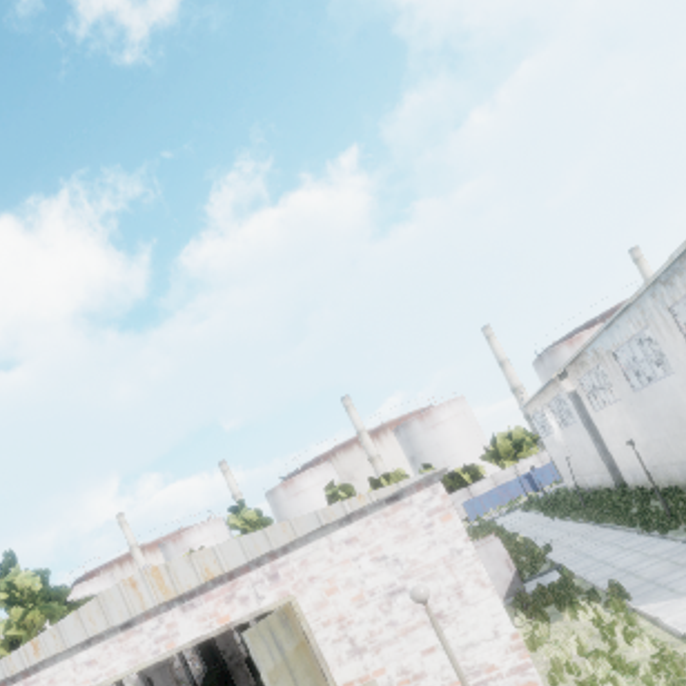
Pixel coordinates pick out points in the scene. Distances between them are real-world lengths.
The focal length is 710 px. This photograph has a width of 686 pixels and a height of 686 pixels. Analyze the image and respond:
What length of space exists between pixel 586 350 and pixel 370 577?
28154 millimetres

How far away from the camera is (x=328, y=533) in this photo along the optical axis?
43.5 ft

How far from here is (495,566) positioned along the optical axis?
25.6 meters

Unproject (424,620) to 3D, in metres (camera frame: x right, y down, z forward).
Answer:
(1.49, 5.21, 12.72)

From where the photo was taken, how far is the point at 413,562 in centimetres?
1298

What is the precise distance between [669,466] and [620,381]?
446cm

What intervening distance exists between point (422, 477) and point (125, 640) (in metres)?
6.82

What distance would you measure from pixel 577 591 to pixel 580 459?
102ft

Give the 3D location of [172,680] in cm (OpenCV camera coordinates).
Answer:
(-480, 957, 1825)

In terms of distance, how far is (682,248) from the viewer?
76.3 feet

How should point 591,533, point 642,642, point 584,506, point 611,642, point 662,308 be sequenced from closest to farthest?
point 642,642
point 611,642
point 662,308
point 591,533
point 584,506

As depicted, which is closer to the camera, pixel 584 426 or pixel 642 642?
pixel 642 642

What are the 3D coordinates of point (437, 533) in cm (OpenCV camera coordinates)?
(171, 362, 1304)

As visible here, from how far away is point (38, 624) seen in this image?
2535 cm

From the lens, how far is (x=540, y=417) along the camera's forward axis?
58.7m

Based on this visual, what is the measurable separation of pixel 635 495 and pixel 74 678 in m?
30.5

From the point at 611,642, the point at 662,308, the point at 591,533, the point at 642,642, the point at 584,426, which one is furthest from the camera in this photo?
the point at 584,426

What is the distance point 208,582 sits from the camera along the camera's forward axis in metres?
13.3

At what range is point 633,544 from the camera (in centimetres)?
2597

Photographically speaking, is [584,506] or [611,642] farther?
[584,506]

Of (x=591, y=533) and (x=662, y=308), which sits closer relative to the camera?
(x=662, y=308)

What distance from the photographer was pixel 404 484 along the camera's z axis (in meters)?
13.1

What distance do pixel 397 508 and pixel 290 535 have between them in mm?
2074
